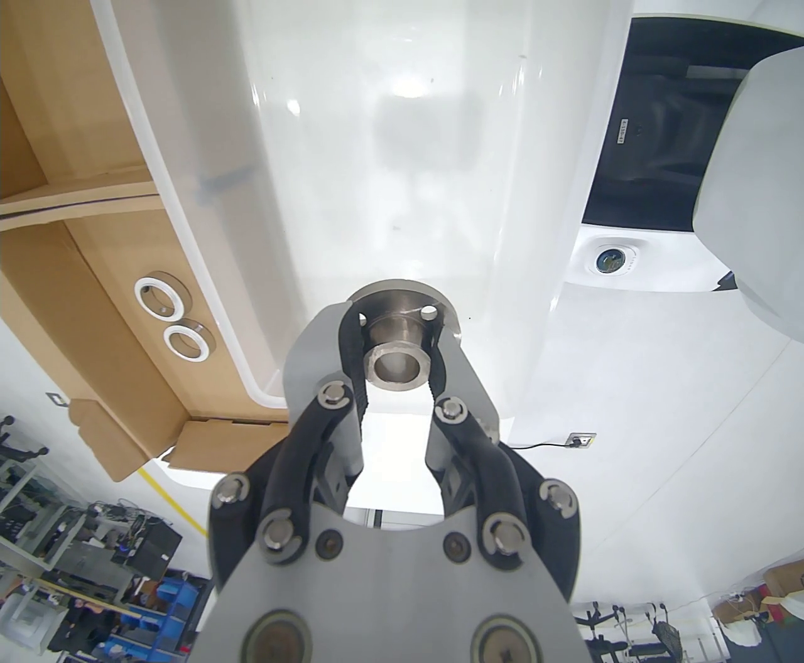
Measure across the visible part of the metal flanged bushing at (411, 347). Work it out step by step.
True span ≈ 4.9 cm
Endpoints: (397, 279), (420, 385)
Span in pixels = √((420 - 397)² + (385 - 279)²) = 108 px
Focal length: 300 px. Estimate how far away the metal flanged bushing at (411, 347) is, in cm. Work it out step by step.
Depth = focal length · true span / span in pixels = 300 · 4.9 / 108 = 13.6 cm
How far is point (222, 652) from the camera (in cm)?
4.4
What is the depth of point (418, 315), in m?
0.13
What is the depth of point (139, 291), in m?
0.28
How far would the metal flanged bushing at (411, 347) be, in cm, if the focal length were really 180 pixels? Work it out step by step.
Depth = focal length · true span / span in pixels = 180 · 4.9 / 108 = 8.2 cm
